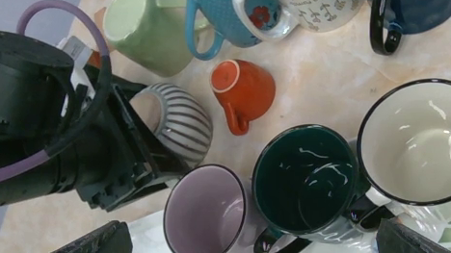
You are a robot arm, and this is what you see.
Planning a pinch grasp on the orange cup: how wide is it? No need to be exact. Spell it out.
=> seven centimetres
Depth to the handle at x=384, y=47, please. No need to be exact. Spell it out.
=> thirty-eight centimetres
